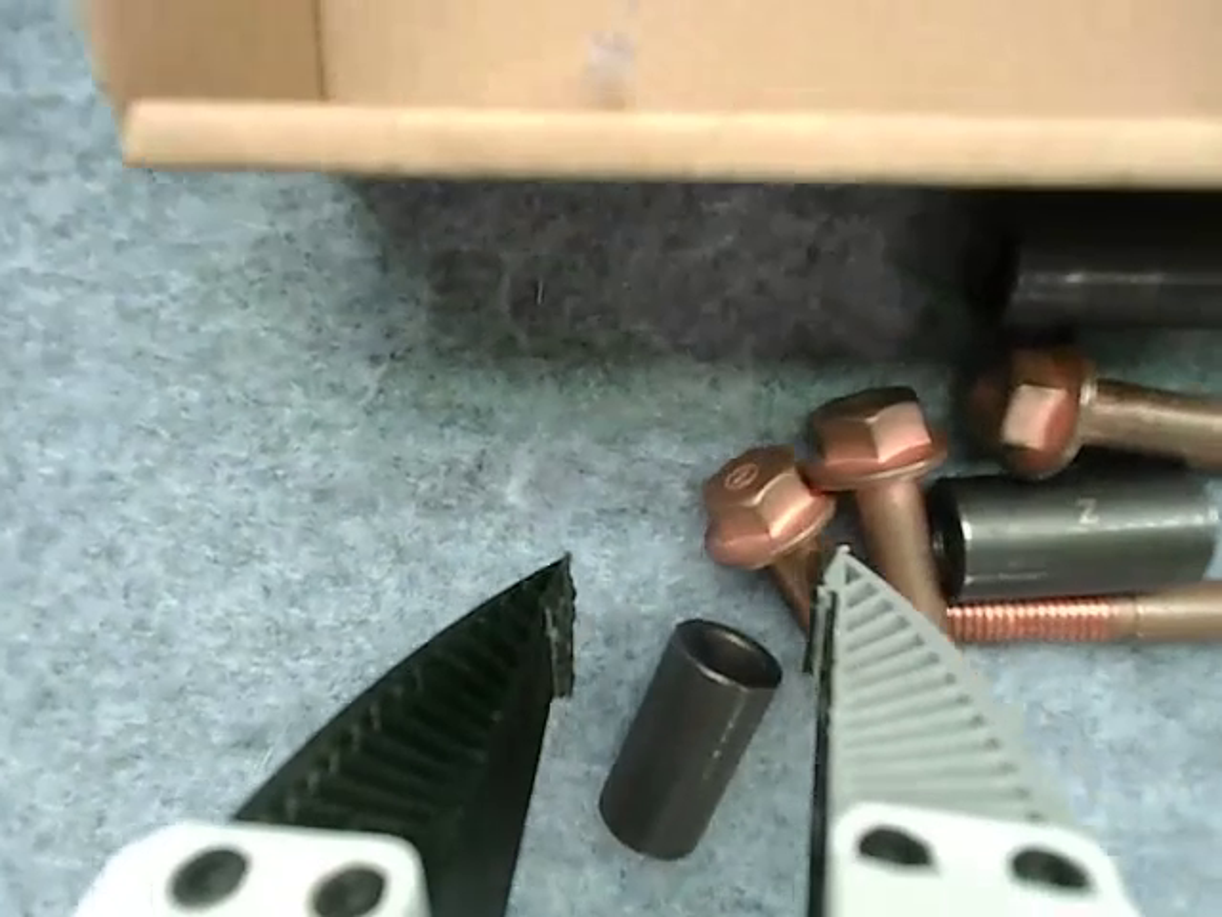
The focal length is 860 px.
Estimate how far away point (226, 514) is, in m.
0.135
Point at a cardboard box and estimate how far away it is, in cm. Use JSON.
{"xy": [573, 138], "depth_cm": 6.7}
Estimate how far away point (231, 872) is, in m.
0.074
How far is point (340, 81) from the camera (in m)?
0.112
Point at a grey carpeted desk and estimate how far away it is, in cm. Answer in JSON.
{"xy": [287, 421], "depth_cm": 13.0}
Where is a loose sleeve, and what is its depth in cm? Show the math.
Pixel: (692, 734)
Endpoints: (631, 847), (738, 633)
Apparent size = √((738 - 631)² + (847 - 633)²) = 239 px
Actual size ≈ 3.7 cm
Depth = focal length · actual size / apparent size = 860 · 3.7 / 239 = 13.3 cm
